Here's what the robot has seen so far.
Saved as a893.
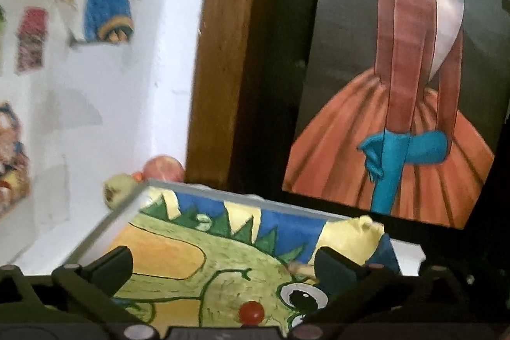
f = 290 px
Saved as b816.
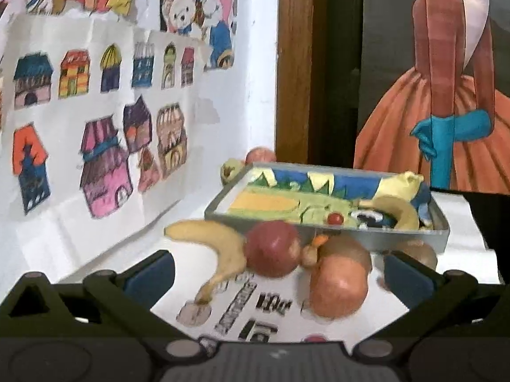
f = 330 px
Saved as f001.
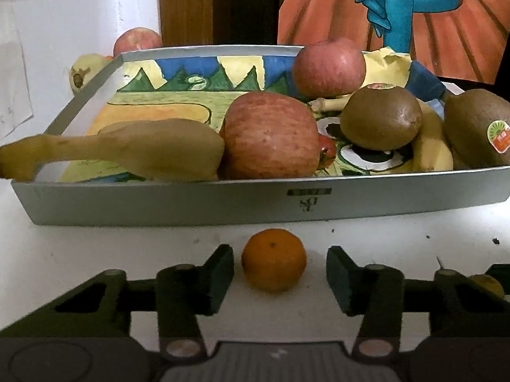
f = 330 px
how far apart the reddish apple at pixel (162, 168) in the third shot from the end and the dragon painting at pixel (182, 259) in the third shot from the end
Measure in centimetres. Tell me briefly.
The distance is about 16.5 cm.

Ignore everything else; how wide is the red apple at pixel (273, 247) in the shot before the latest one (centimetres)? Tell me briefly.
Close to 6.9 cm.

